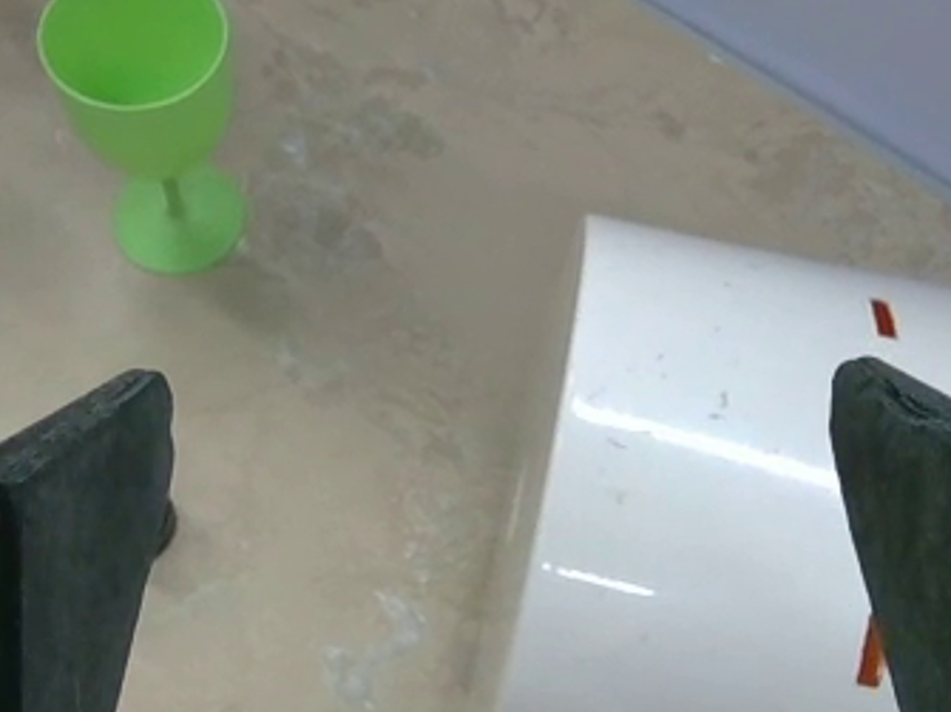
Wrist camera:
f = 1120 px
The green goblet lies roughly 44.9 centimeters from the fingertips.
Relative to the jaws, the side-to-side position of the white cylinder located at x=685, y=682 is 5.6 centimeters to the right.
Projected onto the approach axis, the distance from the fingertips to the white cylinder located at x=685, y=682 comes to 2.9 centimeters.
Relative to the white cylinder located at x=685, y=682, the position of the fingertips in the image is higher.
